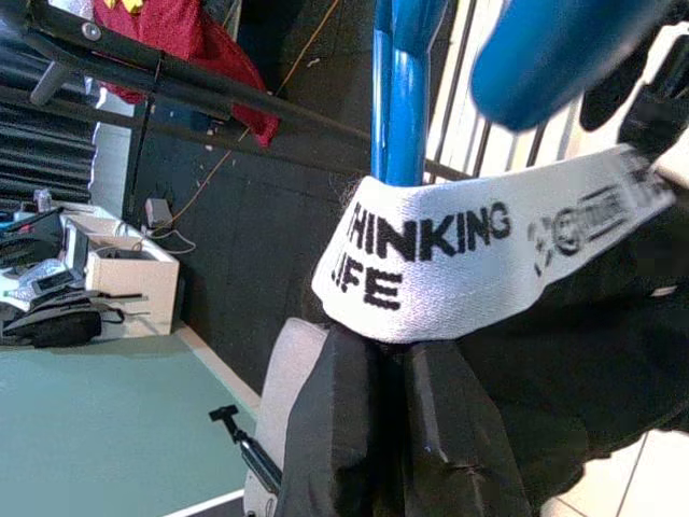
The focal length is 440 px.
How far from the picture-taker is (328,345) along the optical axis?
8.3 centimetres

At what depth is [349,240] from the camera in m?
0.083

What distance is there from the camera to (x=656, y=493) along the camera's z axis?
715 mm

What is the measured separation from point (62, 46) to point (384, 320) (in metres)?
0.381

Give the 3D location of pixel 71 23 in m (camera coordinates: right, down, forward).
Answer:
(-0.205, -0.174, 0.323)

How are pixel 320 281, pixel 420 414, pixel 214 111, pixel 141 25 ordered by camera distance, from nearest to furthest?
pixel 420 414
pixel 320 281
pixel 214 111
pixel 141 25

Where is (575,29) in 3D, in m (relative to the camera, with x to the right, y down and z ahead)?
(0.034, -0.034, 0.065)

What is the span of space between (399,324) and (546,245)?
0.052 metres

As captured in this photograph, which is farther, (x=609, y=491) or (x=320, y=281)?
(x=609, y=491)

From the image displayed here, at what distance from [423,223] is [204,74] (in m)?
0.375

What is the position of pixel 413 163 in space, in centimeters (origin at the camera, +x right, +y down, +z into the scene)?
(1.4, -2.0, 9.4)

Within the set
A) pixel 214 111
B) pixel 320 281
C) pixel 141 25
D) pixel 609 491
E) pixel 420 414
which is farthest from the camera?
pixel 141 25

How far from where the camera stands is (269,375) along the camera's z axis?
3.104 ft

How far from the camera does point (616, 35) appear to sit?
6.6 cm

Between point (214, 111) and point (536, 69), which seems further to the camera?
point (214, 111)

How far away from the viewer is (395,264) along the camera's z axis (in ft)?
0.258

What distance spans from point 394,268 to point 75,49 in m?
0.378

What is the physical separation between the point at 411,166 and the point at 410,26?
3.1 cm

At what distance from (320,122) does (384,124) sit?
431 millimetres

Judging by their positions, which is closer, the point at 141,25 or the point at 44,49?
the point at 44,49

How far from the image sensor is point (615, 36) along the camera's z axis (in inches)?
2.61

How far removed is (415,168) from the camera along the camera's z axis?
9.4 centimetres

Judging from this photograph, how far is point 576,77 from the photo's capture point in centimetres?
7.1
